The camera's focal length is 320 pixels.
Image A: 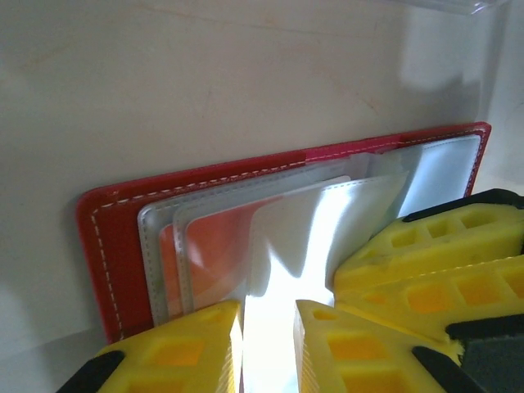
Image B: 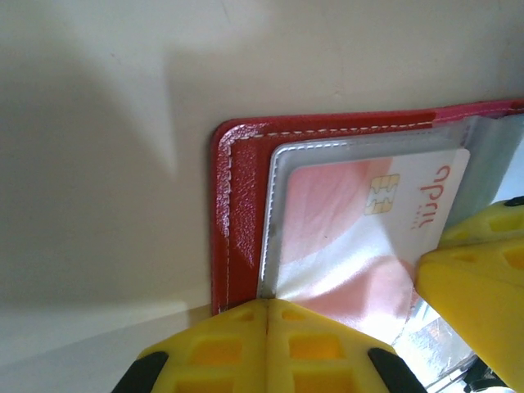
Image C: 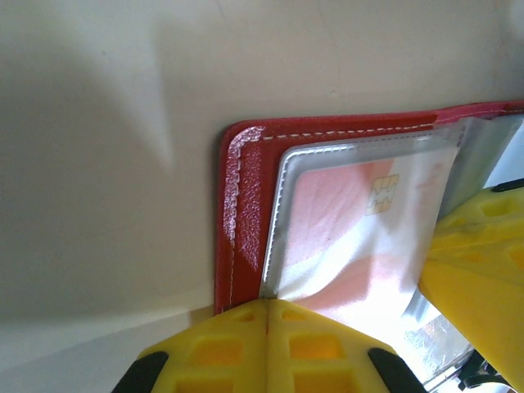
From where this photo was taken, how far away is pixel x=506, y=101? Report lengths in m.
0.105
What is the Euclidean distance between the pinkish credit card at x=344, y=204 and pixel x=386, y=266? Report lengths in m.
0.037
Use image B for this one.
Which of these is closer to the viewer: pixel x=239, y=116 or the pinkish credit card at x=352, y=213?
pixel x=239, y=116
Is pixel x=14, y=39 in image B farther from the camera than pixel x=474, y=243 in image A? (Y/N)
N
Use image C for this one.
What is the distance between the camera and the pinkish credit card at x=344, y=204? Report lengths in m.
0.083
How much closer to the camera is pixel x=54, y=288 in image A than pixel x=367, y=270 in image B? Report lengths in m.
0.030
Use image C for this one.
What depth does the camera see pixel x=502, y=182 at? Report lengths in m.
0.125
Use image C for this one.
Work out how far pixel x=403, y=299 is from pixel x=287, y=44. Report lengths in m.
0.108
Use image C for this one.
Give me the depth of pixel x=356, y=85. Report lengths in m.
0.072
